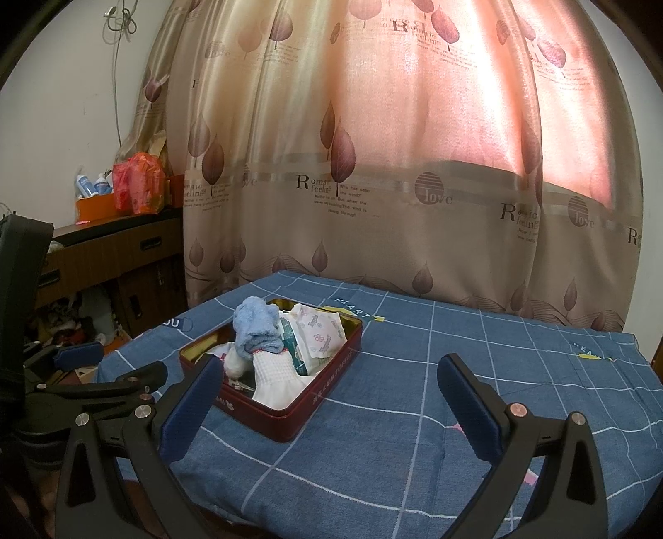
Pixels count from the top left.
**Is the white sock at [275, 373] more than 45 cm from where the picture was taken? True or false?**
false

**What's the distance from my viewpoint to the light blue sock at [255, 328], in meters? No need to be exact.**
The camera is 0.29 m from the light blue sock at [255, 328].

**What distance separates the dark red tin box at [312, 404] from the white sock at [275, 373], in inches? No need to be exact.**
approx 2 in

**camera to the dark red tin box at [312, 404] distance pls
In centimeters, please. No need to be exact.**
Its depth is about 27 cm.

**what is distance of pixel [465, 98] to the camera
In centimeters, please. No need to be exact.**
44 cm from the camera.

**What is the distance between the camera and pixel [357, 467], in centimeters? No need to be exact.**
It's 20 cm away.

